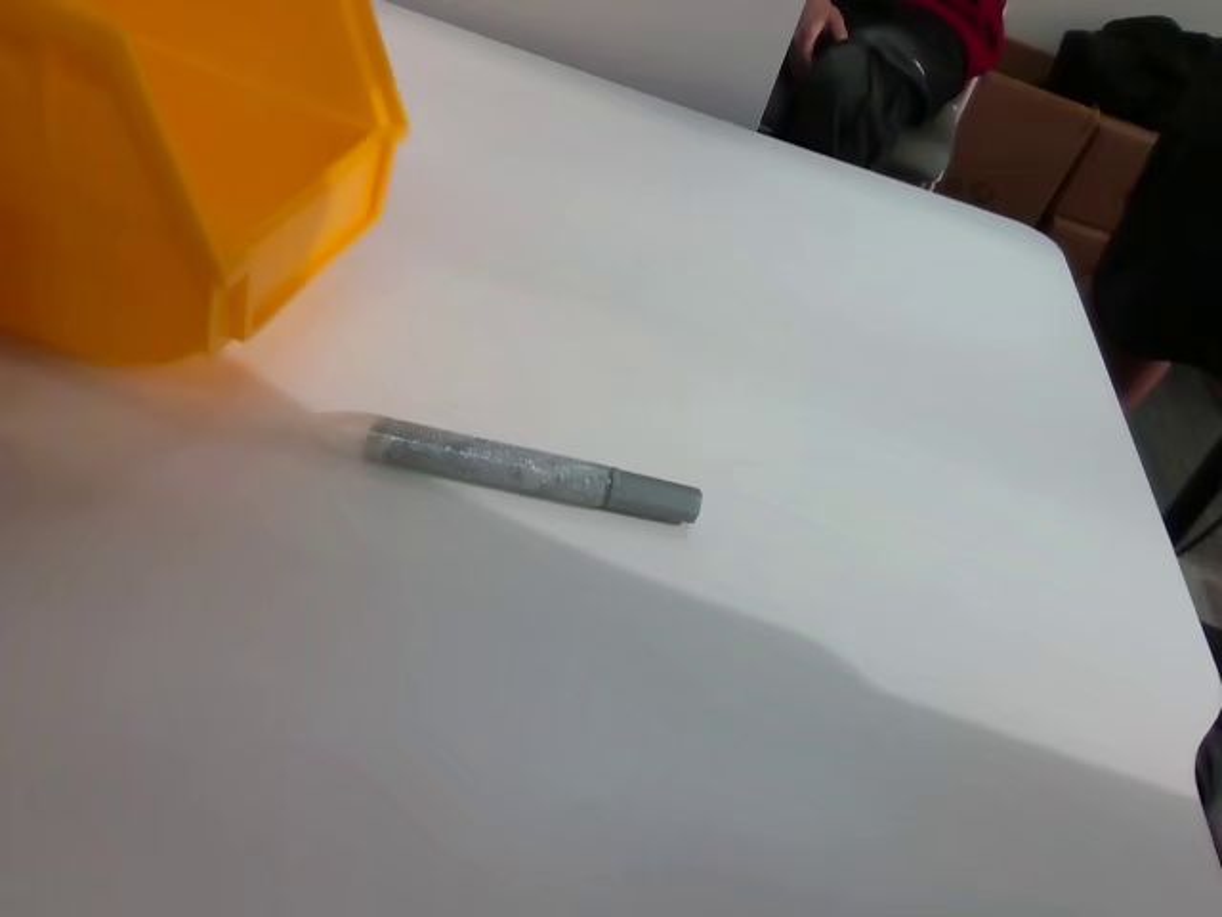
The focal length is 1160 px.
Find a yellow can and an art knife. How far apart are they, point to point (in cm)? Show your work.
Yellow can: pixel (172, 174), depth: about 31.0 cm
Art knife: pixel (533, 472), depth: about 37.8 cm
Gap in the image plane: about 12.1 cm
Depth gap = 37.8 - 31.0 = 6.8 cm
Distance = sqrt(gap in the image plane^2 + depth gap^2) = sqrt(12.1^2 + 6.8^2) = 13.9 cm
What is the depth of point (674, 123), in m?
0.68
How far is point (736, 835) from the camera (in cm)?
30.2
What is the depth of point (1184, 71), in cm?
241.8
